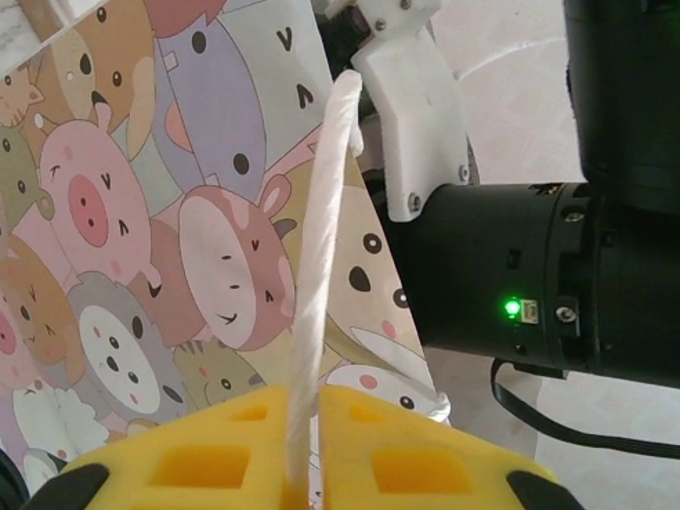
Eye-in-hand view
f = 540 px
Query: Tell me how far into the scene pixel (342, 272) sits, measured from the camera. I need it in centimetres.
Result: 15 cm
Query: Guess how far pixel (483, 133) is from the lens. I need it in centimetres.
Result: 54 cm
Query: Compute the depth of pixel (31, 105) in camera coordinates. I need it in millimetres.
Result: 180 mm
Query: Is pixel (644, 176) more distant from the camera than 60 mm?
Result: yep
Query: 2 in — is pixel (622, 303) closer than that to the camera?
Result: nope
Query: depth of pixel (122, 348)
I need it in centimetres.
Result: 20 cm
